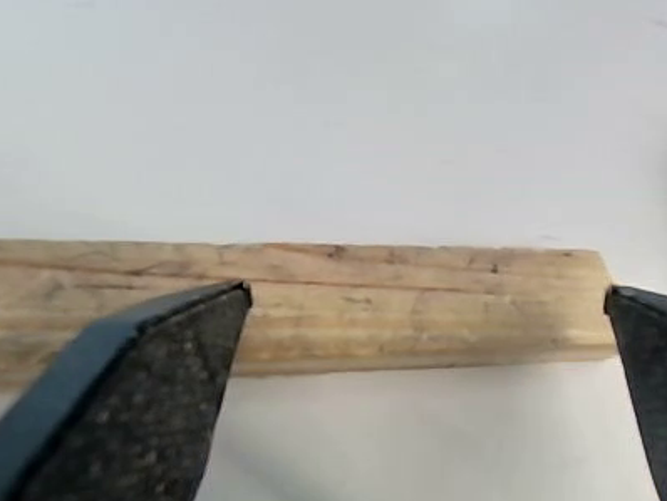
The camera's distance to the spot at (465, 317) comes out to 10.6 centimeters.
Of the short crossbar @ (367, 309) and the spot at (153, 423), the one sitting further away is the short crossbar @ (367, 309).
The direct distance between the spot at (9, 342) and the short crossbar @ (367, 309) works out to 6.5 centimeters.
